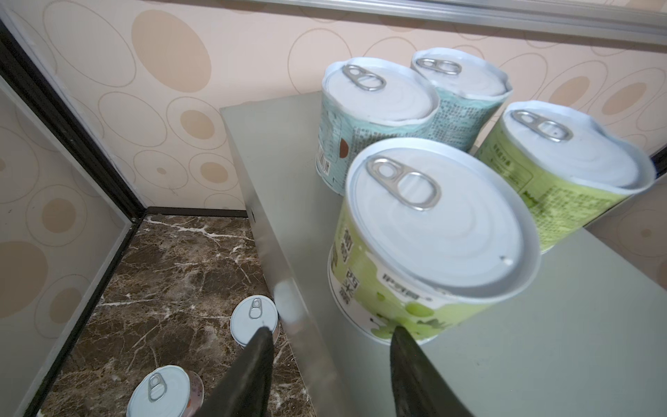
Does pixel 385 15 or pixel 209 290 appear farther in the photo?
pixel 209 290

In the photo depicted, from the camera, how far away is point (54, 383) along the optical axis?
0.360m

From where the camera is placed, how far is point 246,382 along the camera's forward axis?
0.067 m

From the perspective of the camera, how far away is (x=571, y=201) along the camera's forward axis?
0.116 meters

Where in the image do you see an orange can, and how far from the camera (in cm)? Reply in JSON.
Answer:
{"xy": [254, 320], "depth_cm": 38.4}

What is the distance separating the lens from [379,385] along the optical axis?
106 mm

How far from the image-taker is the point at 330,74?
0.152 m

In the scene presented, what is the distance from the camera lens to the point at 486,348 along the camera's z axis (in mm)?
120

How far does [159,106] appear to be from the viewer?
0.410 metres

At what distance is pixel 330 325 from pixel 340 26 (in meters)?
0.372

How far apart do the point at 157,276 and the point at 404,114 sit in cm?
54.7

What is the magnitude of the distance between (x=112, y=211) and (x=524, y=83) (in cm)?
87.6

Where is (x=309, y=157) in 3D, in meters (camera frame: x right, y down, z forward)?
(-0.017, -0.040, 0.194)

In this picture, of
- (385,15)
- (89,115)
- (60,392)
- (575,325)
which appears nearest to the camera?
(575,325)

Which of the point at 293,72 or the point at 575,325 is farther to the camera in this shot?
the point at 293,72

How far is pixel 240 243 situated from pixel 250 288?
106mm

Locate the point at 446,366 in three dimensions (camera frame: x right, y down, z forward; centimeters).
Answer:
(5.6, 7.2, 11.3)

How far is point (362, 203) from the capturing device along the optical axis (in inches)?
3.44
